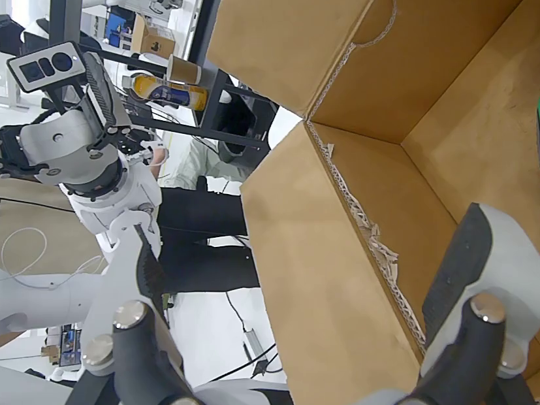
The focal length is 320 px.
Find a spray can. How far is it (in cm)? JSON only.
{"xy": [145, 86], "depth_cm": 80.2}
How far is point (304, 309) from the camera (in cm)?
27.5
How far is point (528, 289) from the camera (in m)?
0.074
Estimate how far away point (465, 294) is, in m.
0.077
